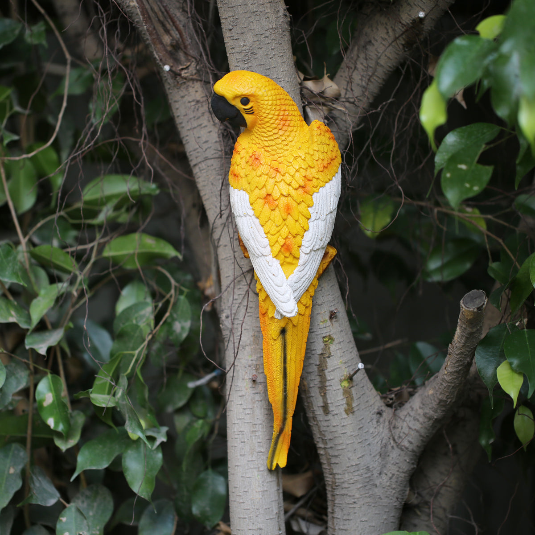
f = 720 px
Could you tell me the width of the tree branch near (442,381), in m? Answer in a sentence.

The physical width of the tree branch near (442,381) comes out to 0.03 m.

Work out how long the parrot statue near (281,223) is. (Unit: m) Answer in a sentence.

At full length, the parrot statue near (281,223) measures close to 0.29 m.

